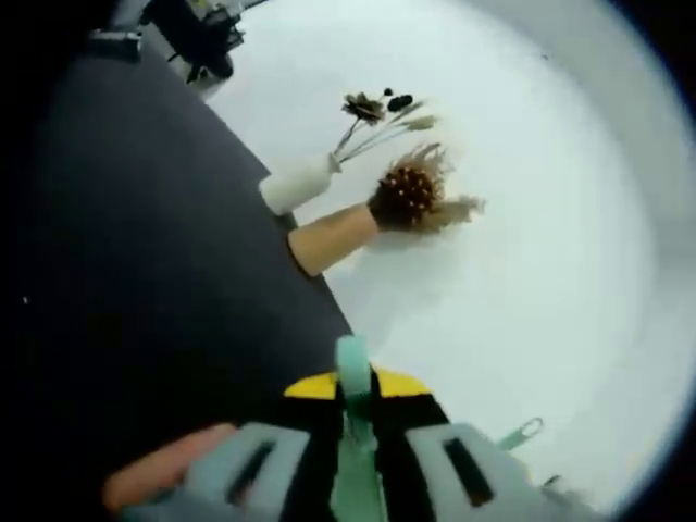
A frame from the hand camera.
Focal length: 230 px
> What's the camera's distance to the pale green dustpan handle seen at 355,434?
3.6 inches
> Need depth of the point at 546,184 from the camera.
18.7 inches
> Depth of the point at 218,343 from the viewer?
4.3 inches
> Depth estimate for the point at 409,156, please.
16.2 inches
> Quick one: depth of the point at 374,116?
11.7 inches
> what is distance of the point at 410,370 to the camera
18.6 inches
